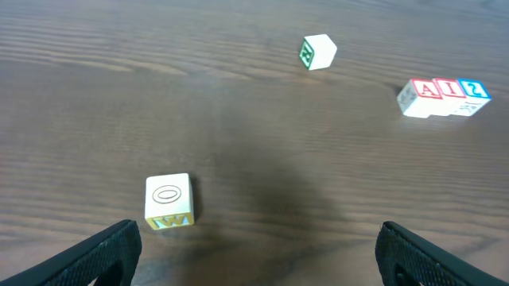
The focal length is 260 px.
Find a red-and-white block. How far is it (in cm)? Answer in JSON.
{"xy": [421, 102], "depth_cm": 27.7}
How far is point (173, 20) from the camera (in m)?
0.346
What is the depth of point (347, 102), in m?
0.296
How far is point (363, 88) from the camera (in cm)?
31.4
